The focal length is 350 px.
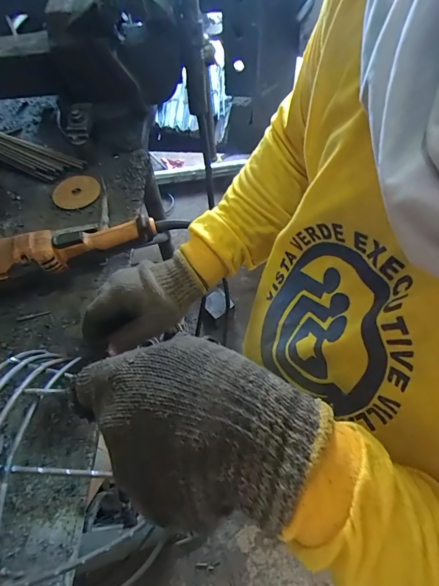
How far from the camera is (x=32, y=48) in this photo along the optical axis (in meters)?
0.53

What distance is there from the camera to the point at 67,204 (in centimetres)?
56.0

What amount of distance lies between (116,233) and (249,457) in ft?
1.18

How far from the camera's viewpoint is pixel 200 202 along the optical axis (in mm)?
1728

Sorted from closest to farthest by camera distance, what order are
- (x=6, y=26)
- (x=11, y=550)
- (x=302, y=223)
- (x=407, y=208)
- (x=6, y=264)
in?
(x=407, y=208) → (x=302, y=223) → (x=11, y=550) → (x=6, y=264) → (x=6, y=26)

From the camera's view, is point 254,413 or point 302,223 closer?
point 254,413

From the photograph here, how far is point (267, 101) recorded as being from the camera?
128.0 cm

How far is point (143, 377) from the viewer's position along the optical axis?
0.19 m

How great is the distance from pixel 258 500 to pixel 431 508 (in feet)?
0.30

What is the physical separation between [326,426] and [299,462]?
0.02 metres

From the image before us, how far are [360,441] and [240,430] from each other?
6.5 centimetres

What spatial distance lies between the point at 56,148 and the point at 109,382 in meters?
0.55

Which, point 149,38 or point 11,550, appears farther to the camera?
point 149,38

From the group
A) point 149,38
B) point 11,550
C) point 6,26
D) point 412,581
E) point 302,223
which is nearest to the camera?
point 412,581

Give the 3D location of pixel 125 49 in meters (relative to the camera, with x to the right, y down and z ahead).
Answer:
(-0.138, -0.359, 0.514)

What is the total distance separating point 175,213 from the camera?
1706 mm

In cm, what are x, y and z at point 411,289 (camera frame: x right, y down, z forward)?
(10.9, -0.2, 19.8)

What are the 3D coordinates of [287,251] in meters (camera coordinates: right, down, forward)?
(0.063, -0.038, 0.321)

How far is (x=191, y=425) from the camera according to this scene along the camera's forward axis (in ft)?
0.57

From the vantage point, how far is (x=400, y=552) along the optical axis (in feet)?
0.54

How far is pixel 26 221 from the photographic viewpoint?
553mm

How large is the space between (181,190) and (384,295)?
1.58 m

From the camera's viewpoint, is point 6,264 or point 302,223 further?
point 6,264
